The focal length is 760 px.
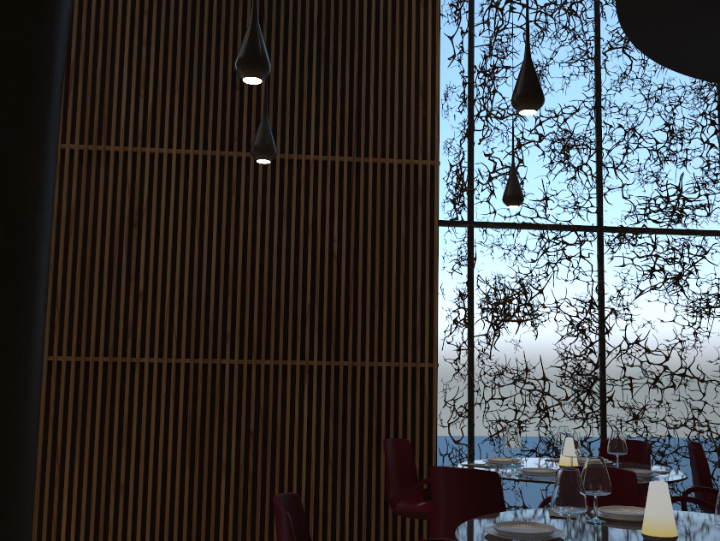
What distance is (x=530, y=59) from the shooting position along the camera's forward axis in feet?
14.6

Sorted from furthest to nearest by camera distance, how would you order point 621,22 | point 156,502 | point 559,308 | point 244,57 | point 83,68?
point 559,308 → point 83,68 → point 156,502 → point 621,22 → point 244,57

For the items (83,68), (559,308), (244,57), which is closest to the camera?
(244,57)

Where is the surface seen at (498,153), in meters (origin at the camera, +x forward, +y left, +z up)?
(7.80, -1.43, 1.20)

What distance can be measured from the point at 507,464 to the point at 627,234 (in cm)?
313

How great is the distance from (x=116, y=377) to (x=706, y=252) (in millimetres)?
5736

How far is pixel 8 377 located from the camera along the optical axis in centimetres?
144

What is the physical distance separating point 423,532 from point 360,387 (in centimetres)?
143

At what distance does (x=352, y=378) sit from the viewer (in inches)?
273

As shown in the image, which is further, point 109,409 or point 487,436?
point 487,436

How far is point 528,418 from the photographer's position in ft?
24.4

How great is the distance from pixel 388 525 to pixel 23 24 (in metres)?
6.00

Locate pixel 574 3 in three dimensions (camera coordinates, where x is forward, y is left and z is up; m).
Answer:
(7.66, -2.15, 2.67)

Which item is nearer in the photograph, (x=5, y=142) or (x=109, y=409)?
(x=5, y=142)

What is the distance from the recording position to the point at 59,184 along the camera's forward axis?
702 cm

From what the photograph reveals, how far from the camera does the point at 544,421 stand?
7.43m

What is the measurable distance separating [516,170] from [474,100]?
0.98 m

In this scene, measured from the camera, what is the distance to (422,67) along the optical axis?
7374 millimetres

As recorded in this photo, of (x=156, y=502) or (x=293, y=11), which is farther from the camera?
(x=293, y=11)

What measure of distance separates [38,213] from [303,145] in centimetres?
575

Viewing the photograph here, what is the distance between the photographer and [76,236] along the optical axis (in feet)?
22.8

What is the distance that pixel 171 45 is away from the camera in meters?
7.22

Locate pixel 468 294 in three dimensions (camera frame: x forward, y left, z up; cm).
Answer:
(714, -102, -22)
